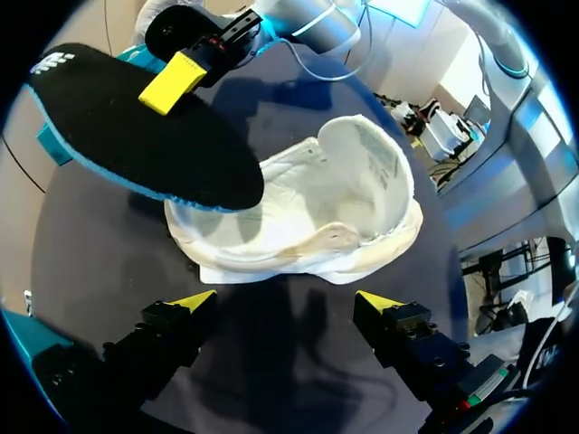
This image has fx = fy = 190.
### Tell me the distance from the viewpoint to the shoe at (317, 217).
21.5 cm

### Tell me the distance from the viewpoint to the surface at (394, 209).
9.8 cm

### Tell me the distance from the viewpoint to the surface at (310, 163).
15.4 cm

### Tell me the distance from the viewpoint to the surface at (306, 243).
12.2 cm

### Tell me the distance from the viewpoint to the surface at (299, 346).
18.0 cm

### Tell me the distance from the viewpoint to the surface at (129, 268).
18.0 cm

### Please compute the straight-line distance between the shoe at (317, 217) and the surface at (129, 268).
24.9 cm

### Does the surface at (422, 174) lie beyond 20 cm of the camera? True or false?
true

